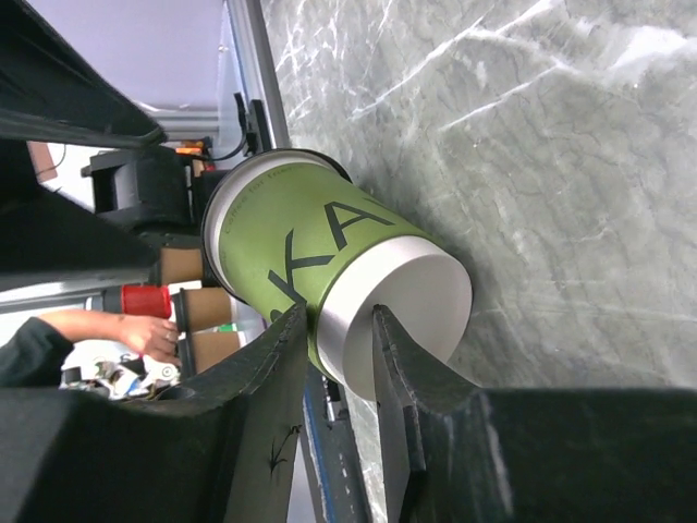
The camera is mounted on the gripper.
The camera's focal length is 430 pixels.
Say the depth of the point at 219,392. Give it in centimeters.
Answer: 7.4 cm or so.
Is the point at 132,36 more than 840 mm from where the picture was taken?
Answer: no
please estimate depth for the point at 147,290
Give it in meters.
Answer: About 2.286 m from the camera.
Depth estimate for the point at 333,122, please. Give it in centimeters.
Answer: It's roughly 27.5 cm from the lens.
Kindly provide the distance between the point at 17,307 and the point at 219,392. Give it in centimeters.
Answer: That's roughly 271.4 cm.
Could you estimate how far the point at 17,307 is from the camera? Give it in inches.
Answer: 85.4 in, roughly.
